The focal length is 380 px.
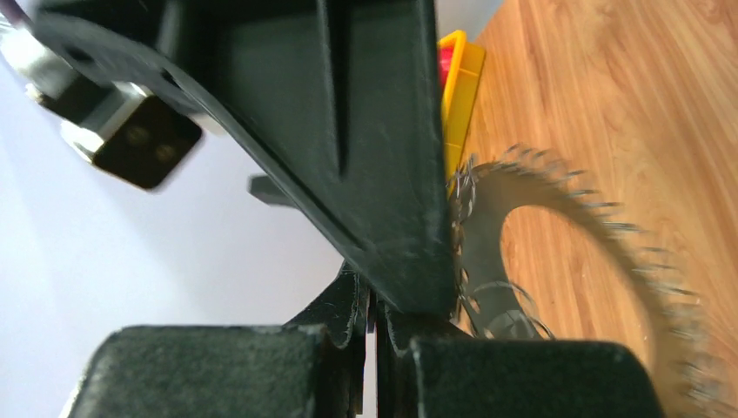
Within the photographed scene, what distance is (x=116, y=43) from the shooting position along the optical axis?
89 mm

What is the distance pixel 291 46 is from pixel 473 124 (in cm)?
59.4

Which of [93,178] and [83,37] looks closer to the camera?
[83,37]

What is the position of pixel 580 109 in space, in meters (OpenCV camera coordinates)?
(0.236, -0.119, 0.432)

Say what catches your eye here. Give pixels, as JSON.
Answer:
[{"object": "keyring", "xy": [531, 187]}]

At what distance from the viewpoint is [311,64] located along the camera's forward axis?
0.290 ft

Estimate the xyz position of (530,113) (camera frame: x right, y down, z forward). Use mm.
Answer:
(211, -135, 512)

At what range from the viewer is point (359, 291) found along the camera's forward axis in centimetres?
9.8

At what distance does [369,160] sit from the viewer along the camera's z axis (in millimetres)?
82

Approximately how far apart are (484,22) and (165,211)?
28.00 inches

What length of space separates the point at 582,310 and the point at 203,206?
0.678m

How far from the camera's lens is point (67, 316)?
0.609 metres

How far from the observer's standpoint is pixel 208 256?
72.0 centimetres

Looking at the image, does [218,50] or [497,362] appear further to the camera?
[218,50]

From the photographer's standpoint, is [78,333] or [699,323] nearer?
[699,323]

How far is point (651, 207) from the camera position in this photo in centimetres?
33.6

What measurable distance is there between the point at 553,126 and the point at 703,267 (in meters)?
0.234

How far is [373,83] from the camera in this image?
85 mm
